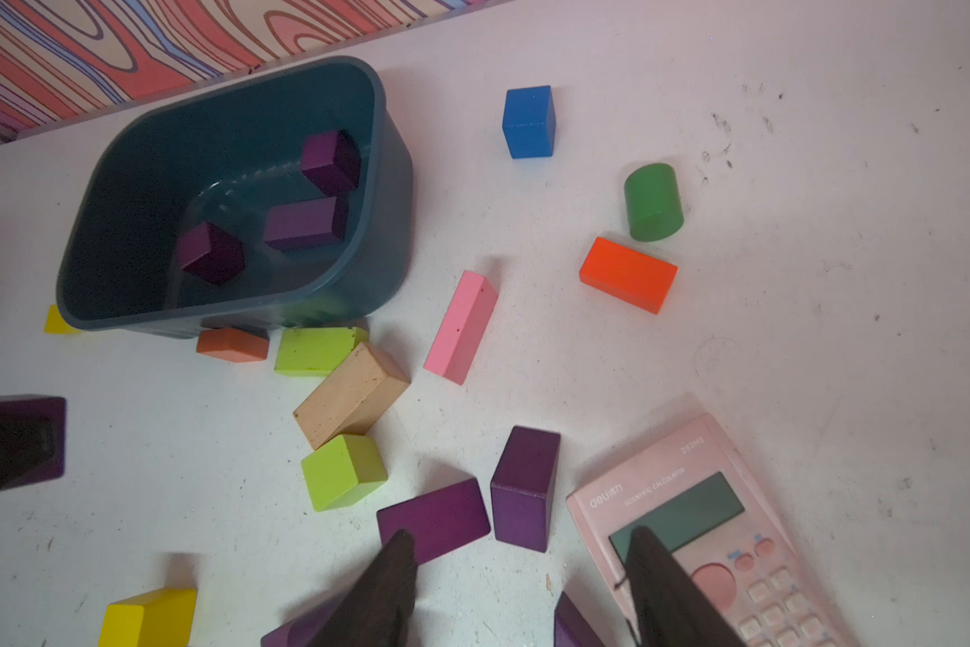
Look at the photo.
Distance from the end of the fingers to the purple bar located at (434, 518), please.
0.120 metres.
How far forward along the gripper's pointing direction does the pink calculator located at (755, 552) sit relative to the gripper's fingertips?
0.050 metres.
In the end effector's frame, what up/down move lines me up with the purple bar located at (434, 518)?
0.081 metres down.
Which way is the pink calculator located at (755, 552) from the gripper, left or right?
Right.
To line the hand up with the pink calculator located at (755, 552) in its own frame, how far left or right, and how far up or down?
0.106 metres to the right; 0.070 metres down.
